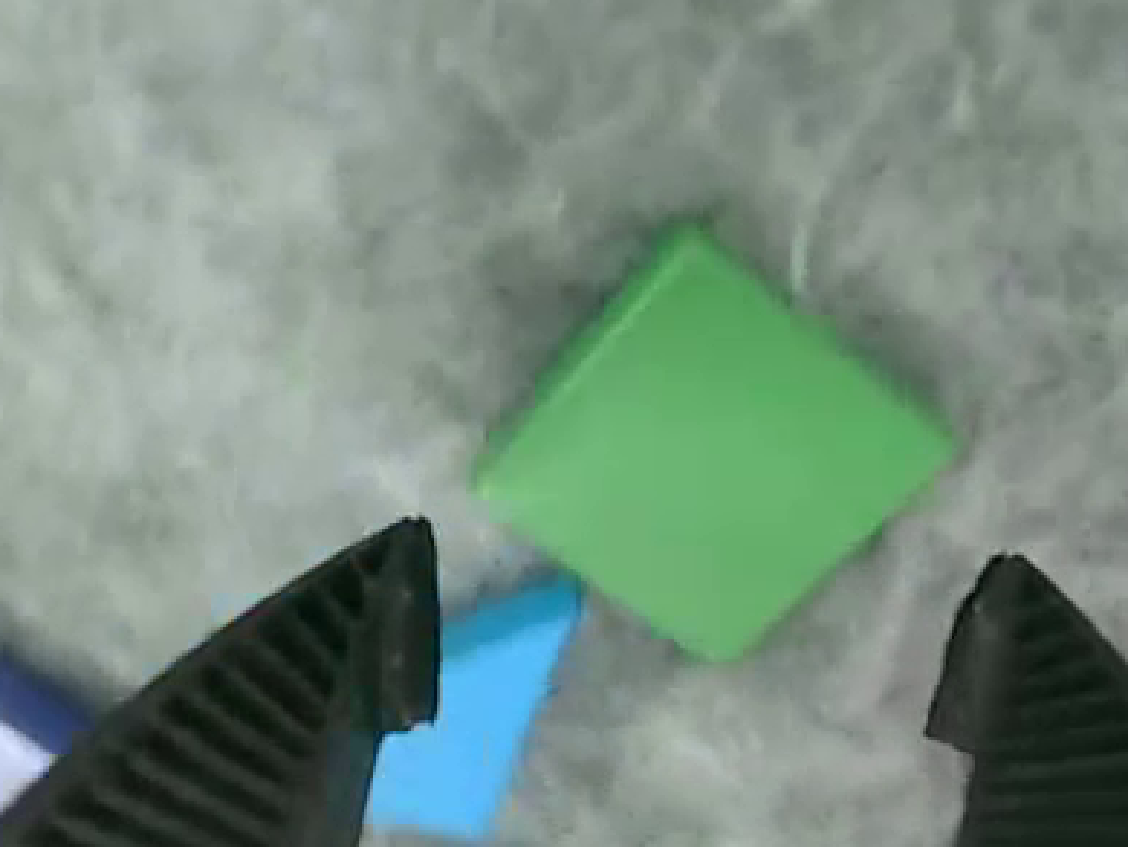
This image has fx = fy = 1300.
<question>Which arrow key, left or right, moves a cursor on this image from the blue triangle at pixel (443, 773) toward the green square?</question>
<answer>Right</answer>
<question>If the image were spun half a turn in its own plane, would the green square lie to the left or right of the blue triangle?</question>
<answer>Left</answer>
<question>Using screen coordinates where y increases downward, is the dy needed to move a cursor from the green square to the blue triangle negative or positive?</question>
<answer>Positive</answer>
